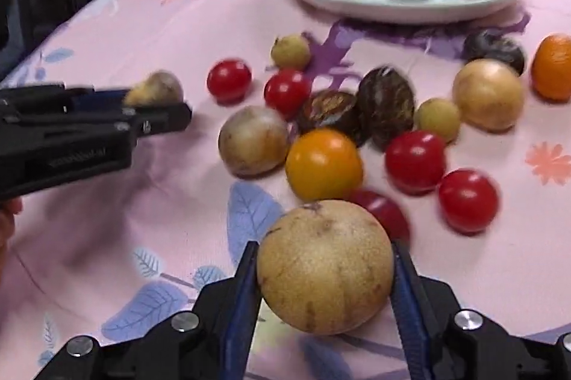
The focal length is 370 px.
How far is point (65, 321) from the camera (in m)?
0.15
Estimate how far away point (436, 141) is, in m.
0.18
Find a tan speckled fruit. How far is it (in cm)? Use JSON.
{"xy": [324, 267], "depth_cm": 9.4}
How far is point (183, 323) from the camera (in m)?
0.07
